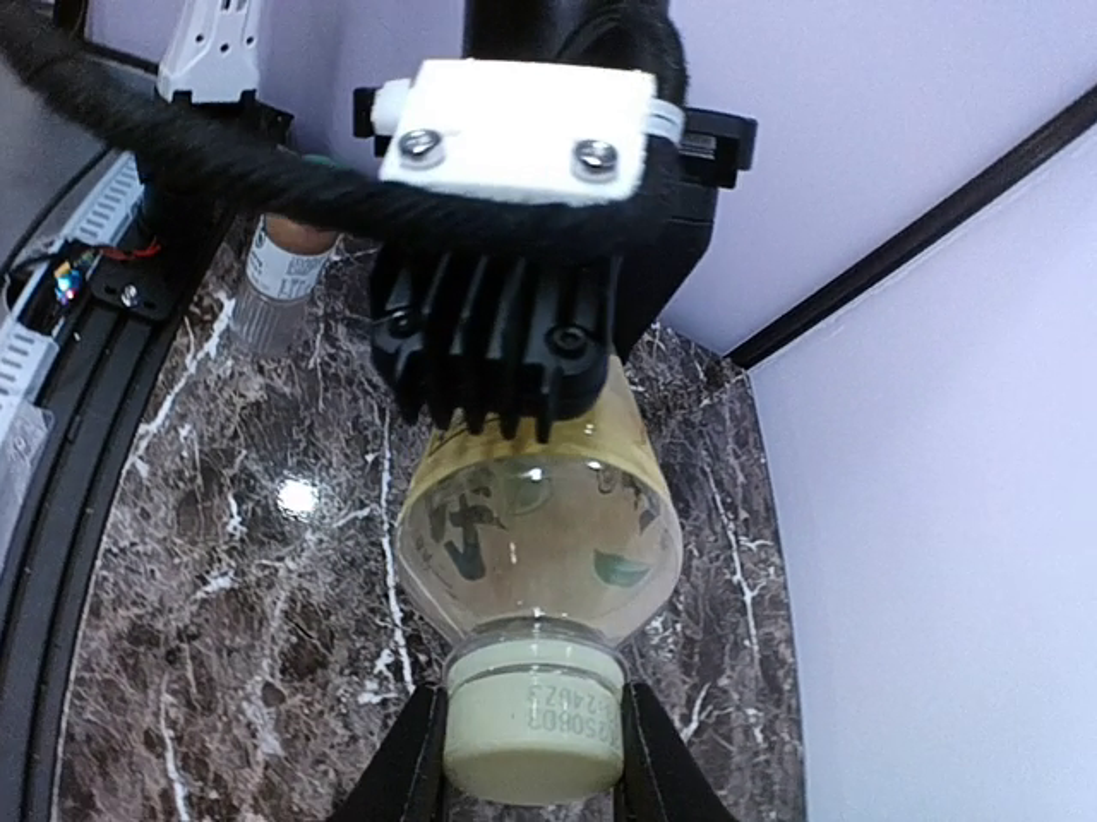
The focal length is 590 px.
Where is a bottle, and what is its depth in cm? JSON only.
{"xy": [539, 552], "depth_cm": 9.8}
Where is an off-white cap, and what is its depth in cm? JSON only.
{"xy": [535, 702], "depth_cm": 8.1}
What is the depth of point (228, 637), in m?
0.32
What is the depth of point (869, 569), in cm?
60.5
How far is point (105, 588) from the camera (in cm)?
28.2
